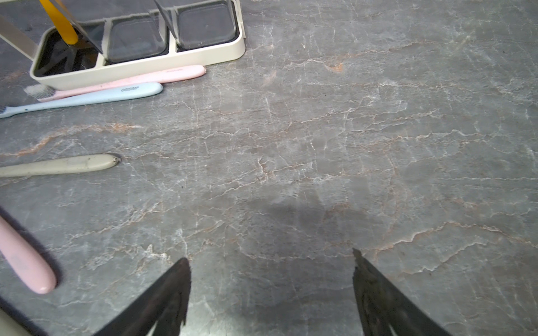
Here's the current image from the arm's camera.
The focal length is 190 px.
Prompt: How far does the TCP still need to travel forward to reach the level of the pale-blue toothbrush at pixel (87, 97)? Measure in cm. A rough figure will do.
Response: About 14 cm along the axis.

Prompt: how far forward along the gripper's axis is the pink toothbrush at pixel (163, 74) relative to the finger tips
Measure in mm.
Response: Approximately 164 mm.

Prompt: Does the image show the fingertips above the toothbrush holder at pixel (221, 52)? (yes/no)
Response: No.

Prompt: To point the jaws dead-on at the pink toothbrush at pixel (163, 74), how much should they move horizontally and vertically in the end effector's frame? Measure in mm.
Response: Aligning the claw with the pink toothbrush at pixel (163, 74) in gripper coordinates takes 120 mm to the left and 77 mm up.

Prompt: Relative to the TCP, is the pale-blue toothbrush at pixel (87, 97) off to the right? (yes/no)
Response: no

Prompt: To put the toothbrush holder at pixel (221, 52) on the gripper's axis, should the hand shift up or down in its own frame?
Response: To aim directly at the toothbrush holder at pixel (221, 52), the end effector must shift, in its own frame, up.

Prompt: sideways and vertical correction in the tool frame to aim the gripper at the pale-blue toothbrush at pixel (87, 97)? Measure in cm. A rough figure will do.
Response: The in-plane displacement from the gripper axis to the pale-blue toothbrush at pixel (87, 97) amounts to 20 cm to the left and 6 cm up.

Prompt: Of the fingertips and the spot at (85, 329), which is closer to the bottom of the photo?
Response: The spot at (85, 329) is nearer the bottom of the photo than the fingertips.

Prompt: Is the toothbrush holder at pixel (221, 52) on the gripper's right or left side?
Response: That's left.

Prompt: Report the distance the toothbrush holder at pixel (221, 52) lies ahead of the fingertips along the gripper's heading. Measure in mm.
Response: About 177 mm, forward only.

